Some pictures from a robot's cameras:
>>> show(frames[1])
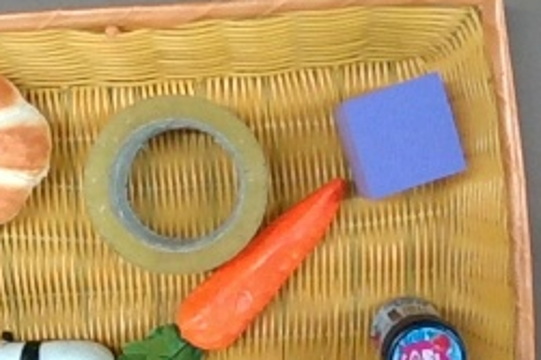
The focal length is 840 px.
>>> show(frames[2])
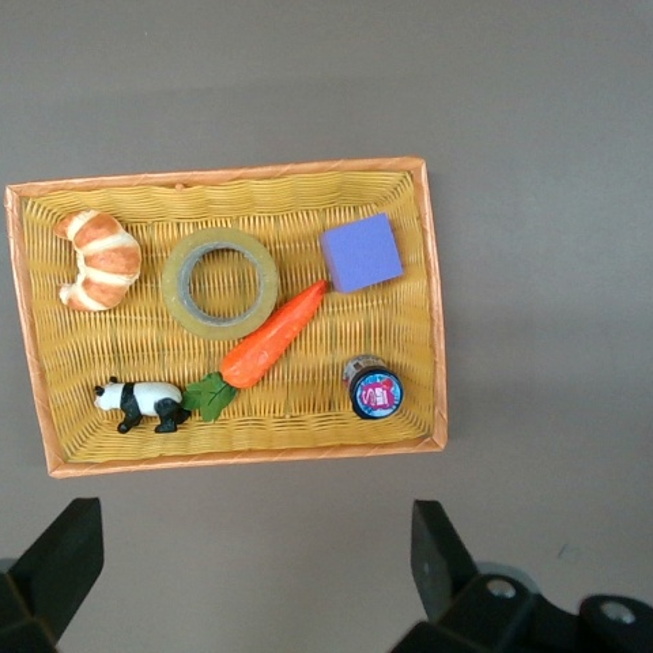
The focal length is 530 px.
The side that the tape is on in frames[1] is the left.
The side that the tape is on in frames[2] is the left.
